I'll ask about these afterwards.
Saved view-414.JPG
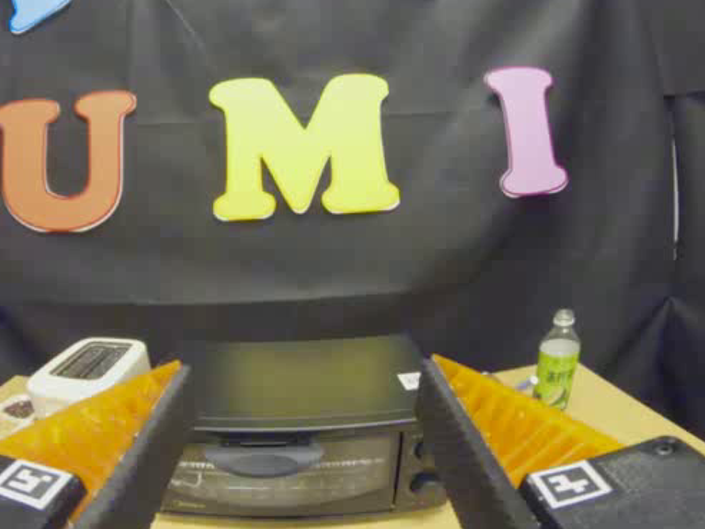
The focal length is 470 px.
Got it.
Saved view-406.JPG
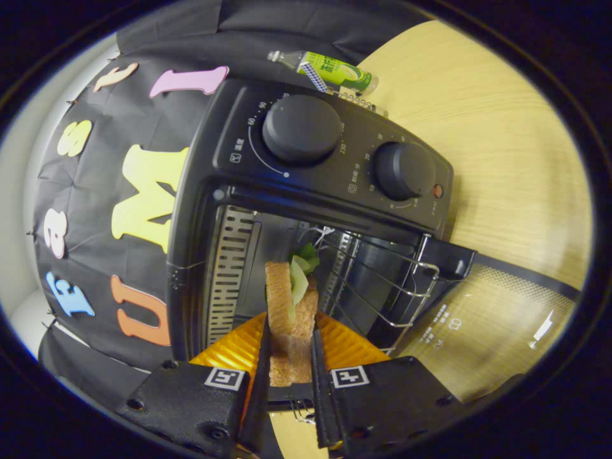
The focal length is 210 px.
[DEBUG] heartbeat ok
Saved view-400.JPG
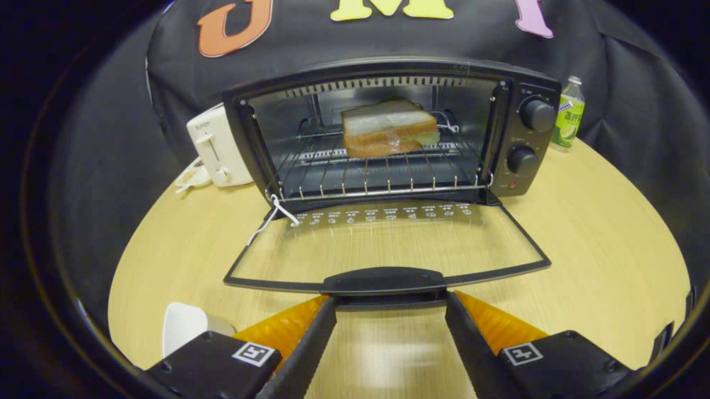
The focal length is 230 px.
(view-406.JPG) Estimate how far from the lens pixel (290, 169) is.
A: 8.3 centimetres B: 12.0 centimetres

A: 8.3 centimetres

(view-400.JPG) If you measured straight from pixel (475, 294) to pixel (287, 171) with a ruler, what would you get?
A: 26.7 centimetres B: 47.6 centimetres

A: 26.7 centimetres

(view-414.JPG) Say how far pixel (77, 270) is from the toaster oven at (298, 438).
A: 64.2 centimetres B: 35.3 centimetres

A: 64.2 centimetres

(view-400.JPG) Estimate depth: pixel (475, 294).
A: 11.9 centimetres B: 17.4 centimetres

B: 17.4 centimetres

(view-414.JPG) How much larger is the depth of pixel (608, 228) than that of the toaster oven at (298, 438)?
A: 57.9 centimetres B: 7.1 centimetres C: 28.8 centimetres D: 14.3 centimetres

A: 57.9 centimetres

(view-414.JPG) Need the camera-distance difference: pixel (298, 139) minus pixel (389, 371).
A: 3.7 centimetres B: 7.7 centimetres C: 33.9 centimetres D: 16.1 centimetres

C: 33.9 centimetres

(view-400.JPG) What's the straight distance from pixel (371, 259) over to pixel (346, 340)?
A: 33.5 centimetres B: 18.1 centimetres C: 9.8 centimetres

C: 9.8 centimetres

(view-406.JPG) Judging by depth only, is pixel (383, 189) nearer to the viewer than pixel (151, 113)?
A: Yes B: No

A: Yes

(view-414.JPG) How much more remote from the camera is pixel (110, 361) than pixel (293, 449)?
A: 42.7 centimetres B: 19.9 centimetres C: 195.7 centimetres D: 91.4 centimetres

B: 19.9 centimetres

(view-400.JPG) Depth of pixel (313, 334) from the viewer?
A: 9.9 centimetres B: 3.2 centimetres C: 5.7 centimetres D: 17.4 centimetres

A: 9.9 centimetres

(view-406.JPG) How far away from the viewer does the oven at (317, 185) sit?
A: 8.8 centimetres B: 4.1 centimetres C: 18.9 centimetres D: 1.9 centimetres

A: 8.8 centimetres

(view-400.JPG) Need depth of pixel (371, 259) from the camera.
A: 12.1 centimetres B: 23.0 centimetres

B: 23.0 centimetres

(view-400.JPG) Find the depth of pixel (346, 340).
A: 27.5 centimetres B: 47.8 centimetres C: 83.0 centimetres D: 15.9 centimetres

D: 15.9 centimetres

